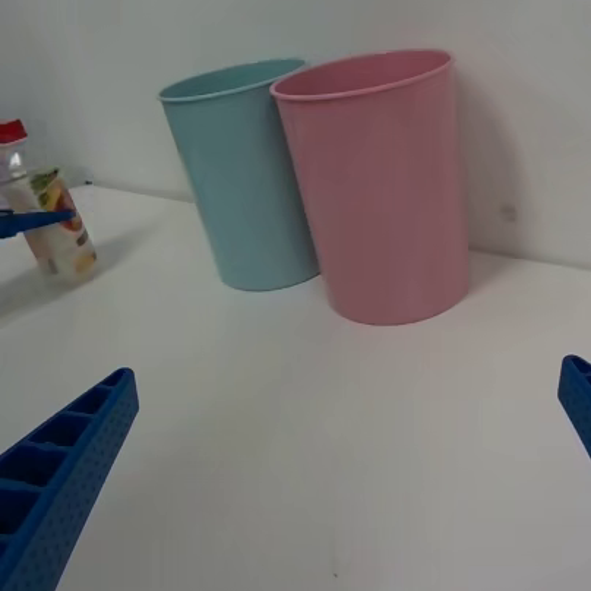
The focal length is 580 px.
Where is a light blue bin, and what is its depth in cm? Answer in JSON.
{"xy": [242, 174], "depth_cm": 57.1}
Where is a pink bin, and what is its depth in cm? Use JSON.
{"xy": [379, 183], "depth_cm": 47.0}
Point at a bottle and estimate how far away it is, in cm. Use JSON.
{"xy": [51, 234], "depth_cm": 71.2}
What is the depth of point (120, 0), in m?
0.81
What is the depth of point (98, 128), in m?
0.99
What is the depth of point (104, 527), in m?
0.38
